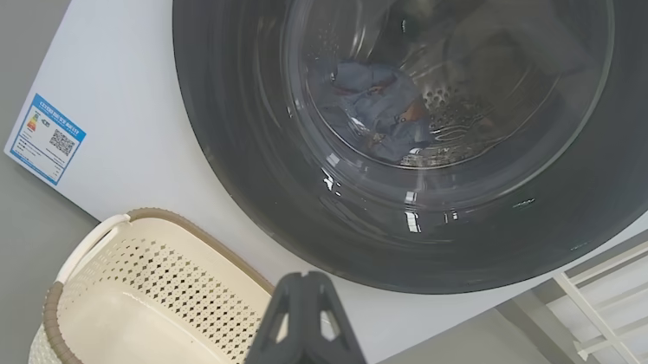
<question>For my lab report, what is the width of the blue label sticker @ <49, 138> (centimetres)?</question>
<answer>6.8 centimetres</answer>
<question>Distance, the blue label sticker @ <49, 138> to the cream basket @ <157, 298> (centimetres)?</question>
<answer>23.2 centimetres</answer>
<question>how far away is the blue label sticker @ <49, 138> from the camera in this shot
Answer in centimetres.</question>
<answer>48.3 centimetres</answer>
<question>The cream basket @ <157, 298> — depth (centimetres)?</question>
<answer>53.9 centimetres</answer>
